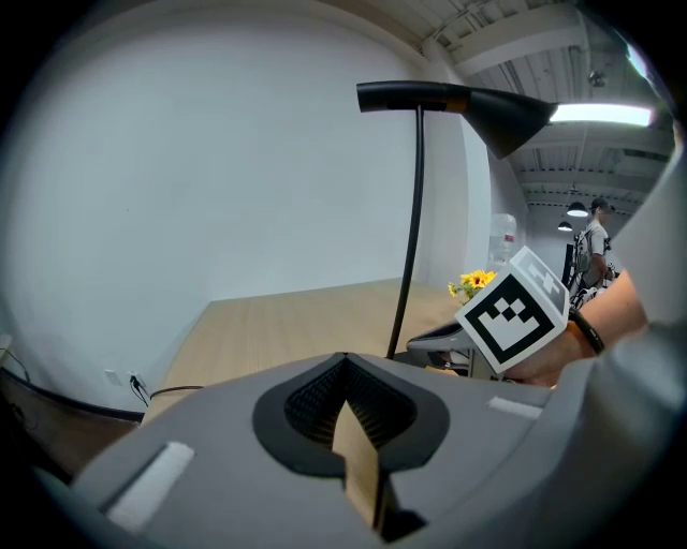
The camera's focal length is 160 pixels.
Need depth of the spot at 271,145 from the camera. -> 506 millimeters
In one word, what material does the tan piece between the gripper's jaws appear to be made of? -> Wood
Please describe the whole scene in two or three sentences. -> A grey gripper with black jaws is in the foreground, facing a light wooden table set against a plain white wall. A black lamp with a slender stem stands at the right, near yellow flowers and a person's arm beside a white cube with a black-and-white marker. In the background at the right, a person wearing a cap and a backpack stands in a room with an exposed ceiling and hanging lamps.
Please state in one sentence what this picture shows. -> The picture shows a wide-angle view from a gripper over a light wooden table, with a black lamp, yellow flowers and a white cube bearing a black-and-white marker nearby.
